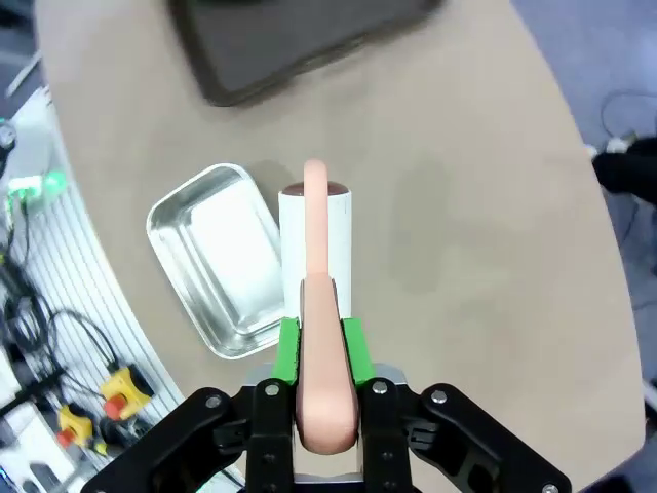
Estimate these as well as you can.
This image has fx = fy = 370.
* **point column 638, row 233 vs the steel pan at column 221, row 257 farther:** Point column 638, row 233
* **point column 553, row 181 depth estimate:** 14.2 inches
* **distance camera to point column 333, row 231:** 7.9 inches
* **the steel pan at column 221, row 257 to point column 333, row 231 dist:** 9.8 inches
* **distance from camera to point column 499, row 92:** 13.8 inches
